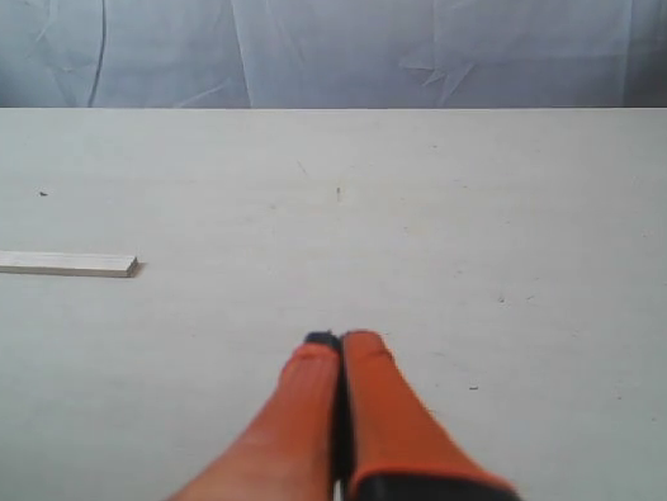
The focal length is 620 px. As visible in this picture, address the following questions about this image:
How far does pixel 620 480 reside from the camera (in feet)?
0.993

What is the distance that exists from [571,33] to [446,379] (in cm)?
51.6

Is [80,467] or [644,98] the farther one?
[644,98]

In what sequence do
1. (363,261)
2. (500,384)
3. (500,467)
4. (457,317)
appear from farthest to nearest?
(363,261) → (457,317) → (500,384) → (500,467)

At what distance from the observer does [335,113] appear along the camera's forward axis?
0.679 m

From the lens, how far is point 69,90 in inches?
34.67

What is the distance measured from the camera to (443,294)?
0.419 m

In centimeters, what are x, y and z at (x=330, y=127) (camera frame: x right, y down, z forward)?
(-0.3, -13.0, 65.2)

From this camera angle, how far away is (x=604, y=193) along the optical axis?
512 mm

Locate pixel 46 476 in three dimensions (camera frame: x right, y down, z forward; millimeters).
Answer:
(-144, 113, 327)

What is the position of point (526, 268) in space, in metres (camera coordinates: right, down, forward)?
(0.135, 0.012, 0.437)

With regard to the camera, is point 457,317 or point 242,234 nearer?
point 457,317

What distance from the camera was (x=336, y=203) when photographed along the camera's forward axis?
0.524m

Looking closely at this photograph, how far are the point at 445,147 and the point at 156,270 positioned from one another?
295 millimetres

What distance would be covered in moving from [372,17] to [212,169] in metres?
0.294

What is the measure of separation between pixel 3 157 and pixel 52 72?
28.5cm

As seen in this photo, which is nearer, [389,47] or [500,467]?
[500,467]

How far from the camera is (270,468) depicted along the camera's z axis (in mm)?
74

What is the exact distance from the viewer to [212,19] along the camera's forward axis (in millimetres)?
770

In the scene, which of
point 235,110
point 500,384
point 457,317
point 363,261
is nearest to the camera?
point 500,384

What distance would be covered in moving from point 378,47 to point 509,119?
7.92 inches

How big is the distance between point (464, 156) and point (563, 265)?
177mm

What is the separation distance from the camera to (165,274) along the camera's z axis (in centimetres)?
45.6
